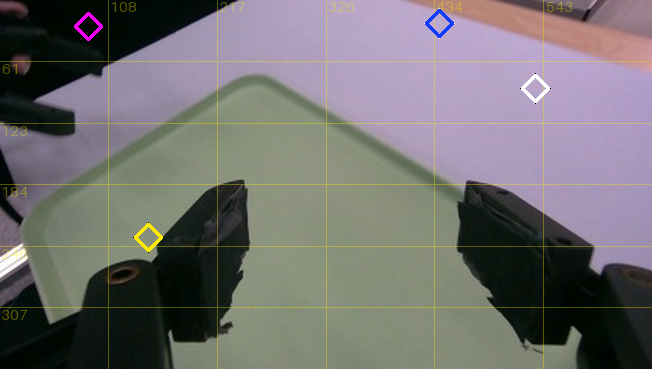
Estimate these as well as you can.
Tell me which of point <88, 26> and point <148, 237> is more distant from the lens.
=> Point <88, 26>.
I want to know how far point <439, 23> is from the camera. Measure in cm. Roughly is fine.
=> 41 cm.
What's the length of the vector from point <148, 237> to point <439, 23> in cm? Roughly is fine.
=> 40 cm.
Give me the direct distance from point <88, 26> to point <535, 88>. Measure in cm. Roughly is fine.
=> 76 cm.
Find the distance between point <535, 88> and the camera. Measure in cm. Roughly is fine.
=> 32 cm.
